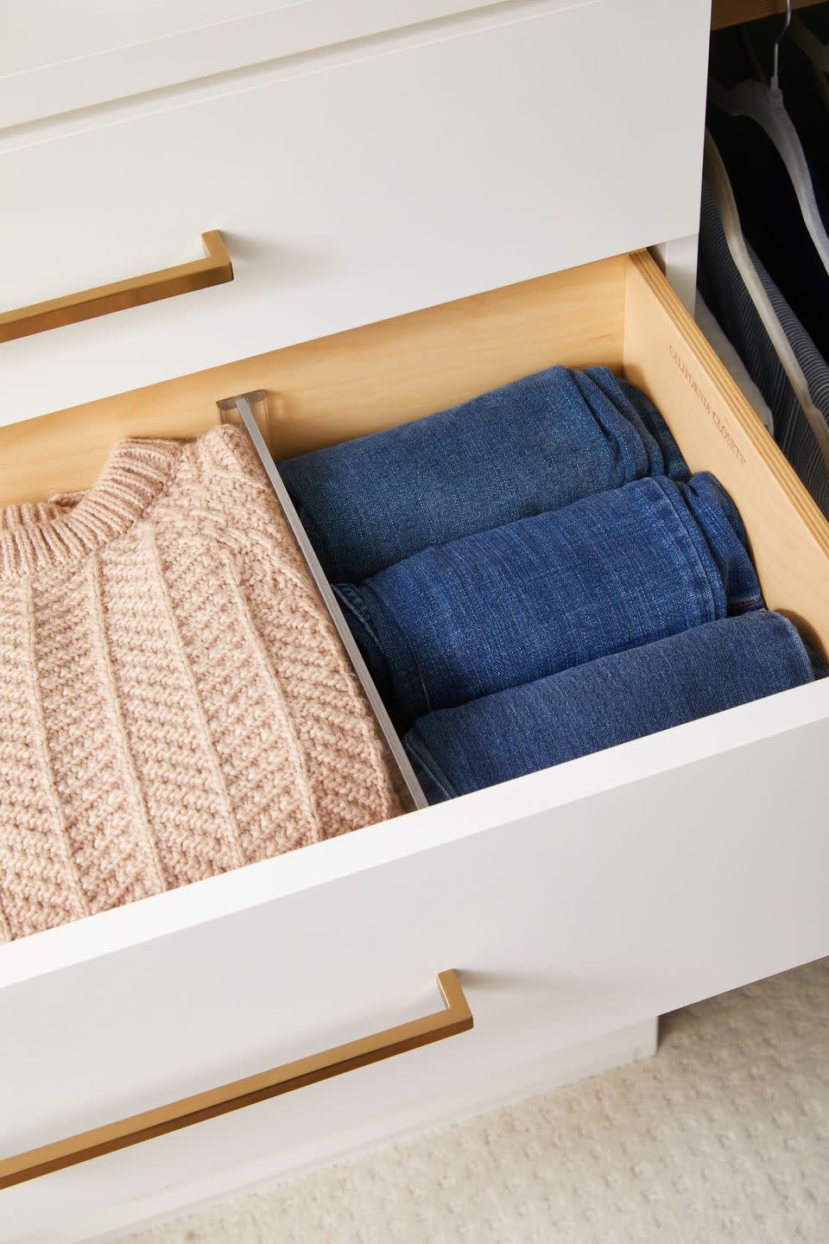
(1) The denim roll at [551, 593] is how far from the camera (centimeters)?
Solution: 105.5 cm.
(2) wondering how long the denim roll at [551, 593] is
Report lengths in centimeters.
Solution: 25.0 cm.
